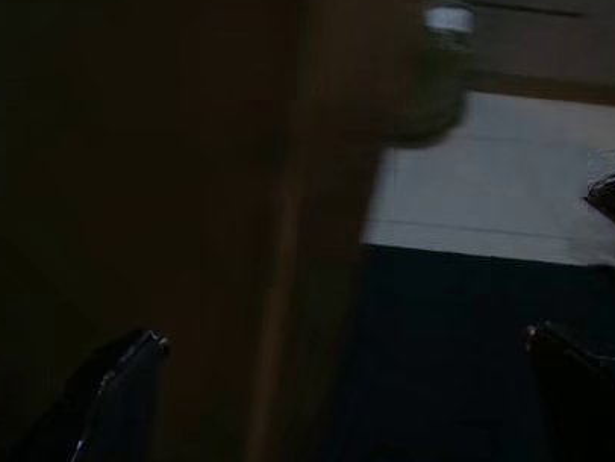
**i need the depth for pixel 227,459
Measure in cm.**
50.7 centimeters

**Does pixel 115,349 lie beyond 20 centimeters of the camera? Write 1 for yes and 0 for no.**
0

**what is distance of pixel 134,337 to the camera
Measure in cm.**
10.3 centimeters

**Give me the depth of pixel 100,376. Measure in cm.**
8.8 centimeters

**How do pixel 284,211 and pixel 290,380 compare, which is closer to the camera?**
Pixel 284,211

